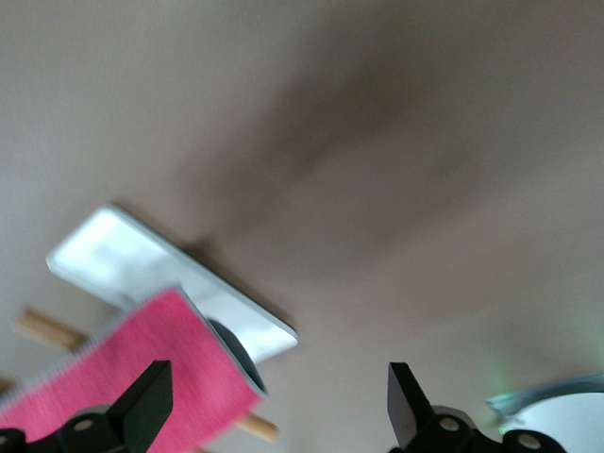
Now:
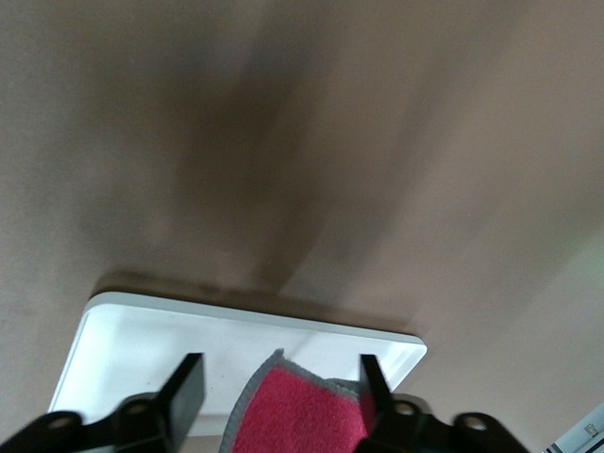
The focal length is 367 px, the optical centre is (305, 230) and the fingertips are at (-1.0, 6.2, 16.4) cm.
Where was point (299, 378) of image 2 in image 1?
[187, 306]
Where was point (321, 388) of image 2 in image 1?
[200, 321]
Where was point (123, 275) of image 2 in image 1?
[126, 200]
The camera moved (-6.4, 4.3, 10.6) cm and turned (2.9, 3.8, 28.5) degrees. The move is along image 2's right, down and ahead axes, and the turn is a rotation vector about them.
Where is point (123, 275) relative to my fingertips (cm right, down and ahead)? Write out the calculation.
In image 1: (126, 200)
Lens distortion: small
Without the rotation = (126, 200) rotated by (-2.9, -3.8, -28.5) degrees = (107, 316)
Shift in y = 316 − 275 = 41 px
Pixels from centre = 316 − 230 = 86 px
Depth = (focal length × move down − pixels from centre × move ahead) ÷ shift = (367 × 4.3 − 86 × 10.6) ÷ 41 = (1578.1 − 911.6) ÷ 41 = 666.5 ÷ 41 = 16.3 cm
Right of the camera = (x − centre x) × depth ÷ focal length = (123 − 305) × 16.3 ÷ 367 = -8.1 cm
Down from the camera = (y − centre y) × depth ÷ focal length = (275 − 230) × 16.3 ÷ 367 = 2.0 cm
From the fingertips = (right, down, depth) − fingertips = (-8.1, 2.0, 16.3) − (-1.0, 6.2, 16.4) = (-7.1, -4.2, -0.1) cm
Would the fingertips close on that exact spot? no
